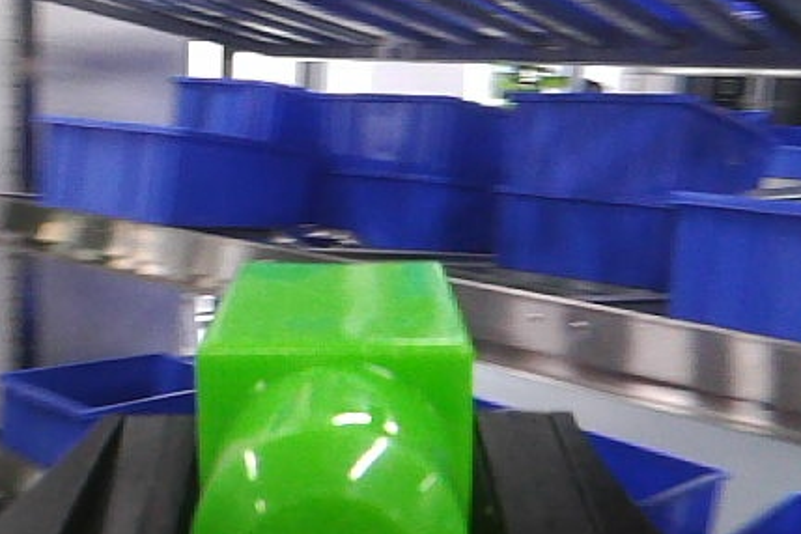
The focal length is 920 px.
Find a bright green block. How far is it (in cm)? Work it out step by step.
Location: (333, 458)
Opposite edges: (198, 480), (471, 480)
Size in the image = 471 - 198 = 273 px
Real size ≈ 2.8 cm
Depth = focal length × real size / size in the image = 920 × 2.8 / 273 = 9.4 cm
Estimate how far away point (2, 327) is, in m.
2.167
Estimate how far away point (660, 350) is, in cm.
108.5
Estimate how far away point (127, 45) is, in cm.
230.9
